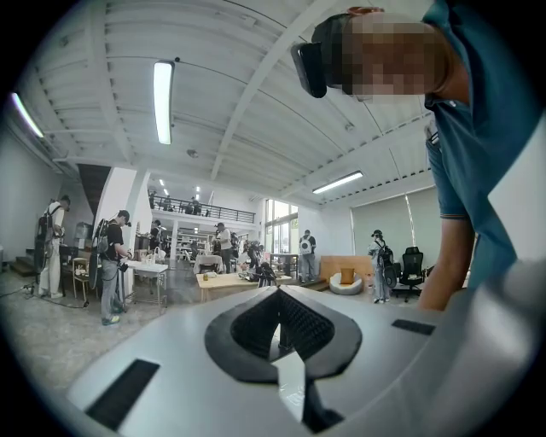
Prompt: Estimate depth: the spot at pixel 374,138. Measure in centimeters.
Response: 156.3 centimeters

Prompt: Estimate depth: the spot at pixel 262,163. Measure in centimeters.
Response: 248.1 centimeters

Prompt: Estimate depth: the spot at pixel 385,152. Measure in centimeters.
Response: 180.0 centimeters

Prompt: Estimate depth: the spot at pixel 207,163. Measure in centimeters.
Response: 239.4 centimeters

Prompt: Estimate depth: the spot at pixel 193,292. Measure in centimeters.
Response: 230.7 centimeters

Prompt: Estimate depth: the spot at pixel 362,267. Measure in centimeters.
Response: 326.0 centimeters

